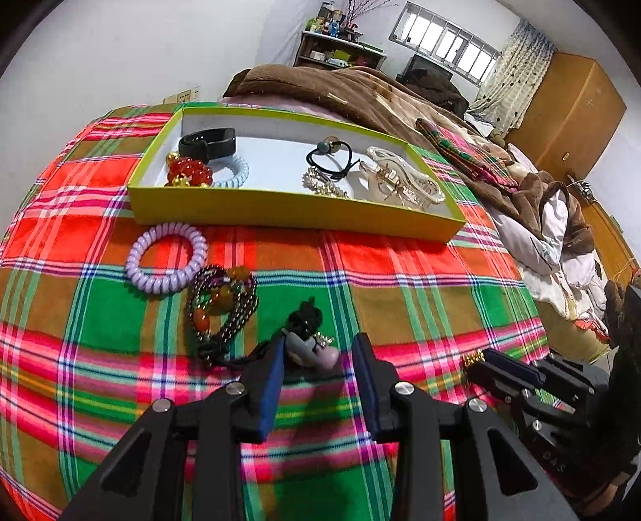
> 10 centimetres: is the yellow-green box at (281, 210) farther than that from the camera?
Yes.
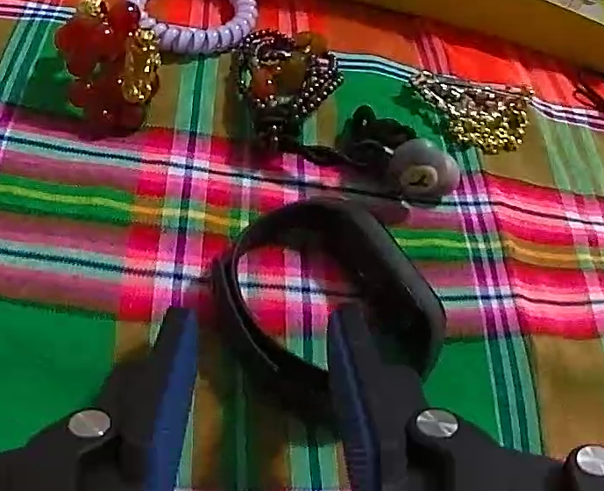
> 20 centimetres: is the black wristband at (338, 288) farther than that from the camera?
No.
